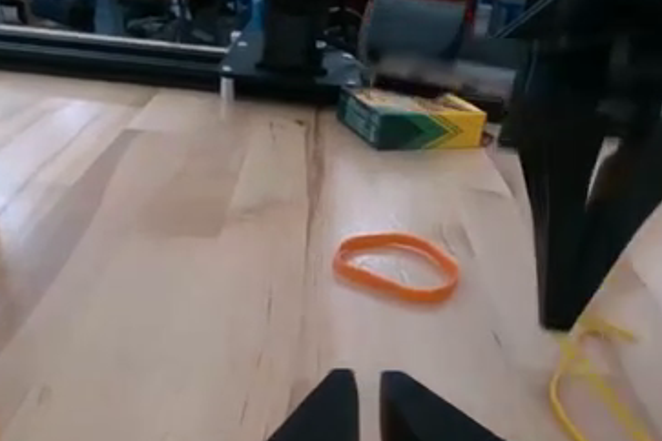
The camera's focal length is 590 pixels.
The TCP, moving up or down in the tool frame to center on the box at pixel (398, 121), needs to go 3.0 centimetres up.
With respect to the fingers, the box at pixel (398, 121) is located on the right.
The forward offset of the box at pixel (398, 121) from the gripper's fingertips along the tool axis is 36.6 centimetres.
